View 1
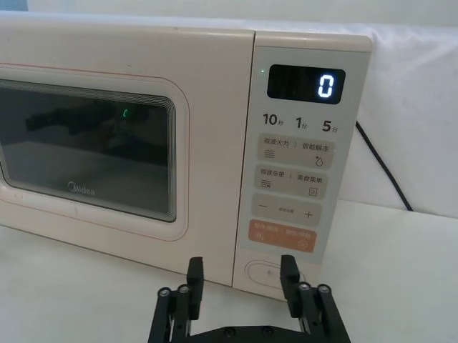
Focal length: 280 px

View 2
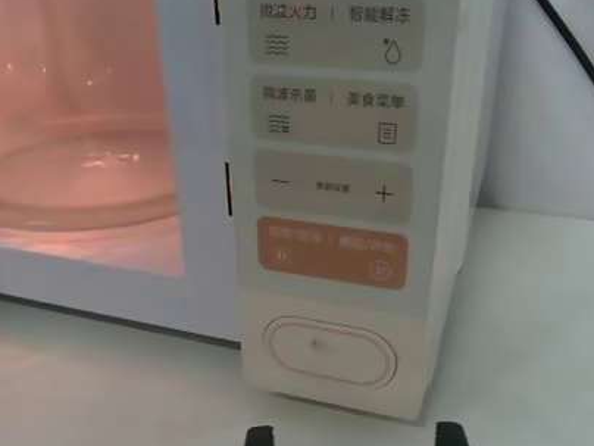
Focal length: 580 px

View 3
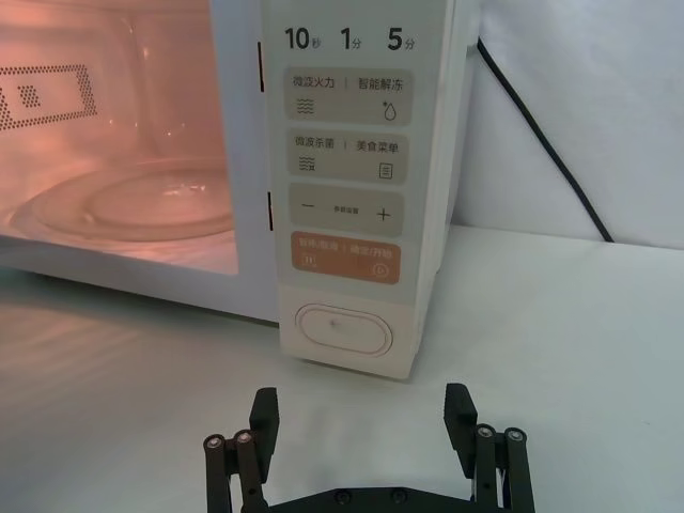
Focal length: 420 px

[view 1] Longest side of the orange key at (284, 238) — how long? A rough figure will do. 6 centimeters.
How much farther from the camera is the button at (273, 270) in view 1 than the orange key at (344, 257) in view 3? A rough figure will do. 5 centimeters.
